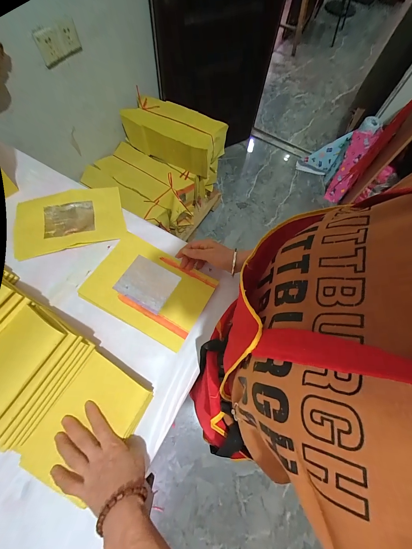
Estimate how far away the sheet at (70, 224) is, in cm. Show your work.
Edge pixels: (13, 233), (122, 209)
Real size ≈ 25.2 cm
Apparent size = √((122 - 13)² + (233 - 209)²) = 112 px
Focal length ≈ 230 px
Depth = focal length × real size / apparent size = 230 × 25.2 / 112 = 51.8 cm
